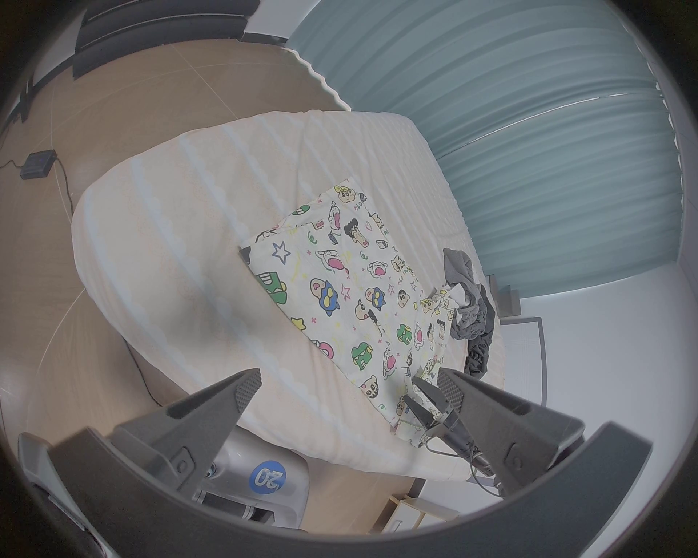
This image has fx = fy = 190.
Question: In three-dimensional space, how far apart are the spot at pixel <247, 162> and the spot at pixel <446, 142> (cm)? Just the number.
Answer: 147.1

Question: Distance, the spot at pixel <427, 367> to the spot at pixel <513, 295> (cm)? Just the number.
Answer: 197.9

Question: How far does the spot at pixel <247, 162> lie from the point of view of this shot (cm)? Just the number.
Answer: 23.5

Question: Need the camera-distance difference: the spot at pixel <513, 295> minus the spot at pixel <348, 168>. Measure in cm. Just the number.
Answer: 124.9

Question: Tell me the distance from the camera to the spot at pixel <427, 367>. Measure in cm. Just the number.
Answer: 46.2

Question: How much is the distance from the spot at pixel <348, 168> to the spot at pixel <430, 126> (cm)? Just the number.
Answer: 123.1

